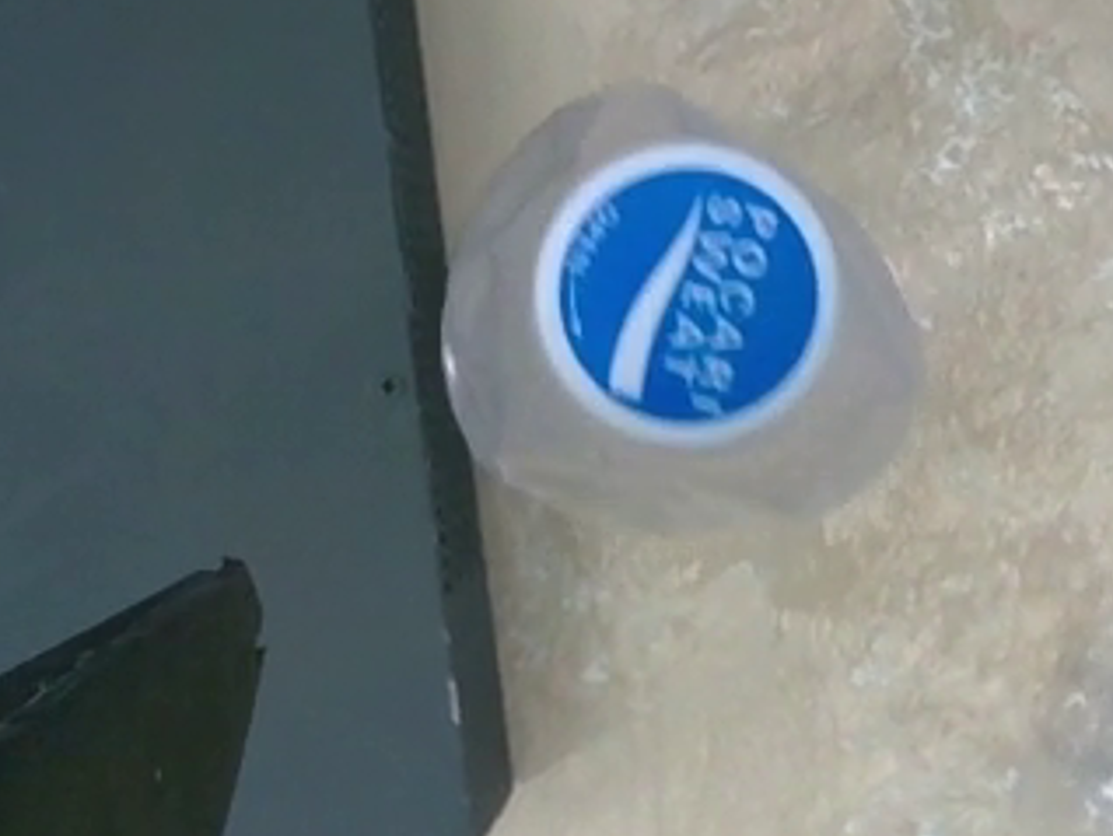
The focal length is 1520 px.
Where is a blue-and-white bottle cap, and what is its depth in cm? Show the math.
Pixel: (687, 257)
Endpoints: (537, 292), (838, 292)
Span in pixels = 838 − 537 = 301 px
Actual span ≈ 2.8 cm
Depth = focal length × actual span / span in pixels = 1520 × 2.8 / 301 = 14.1 cm
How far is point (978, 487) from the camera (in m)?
0.35
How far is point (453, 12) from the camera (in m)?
0.36
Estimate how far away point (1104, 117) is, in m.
0.35
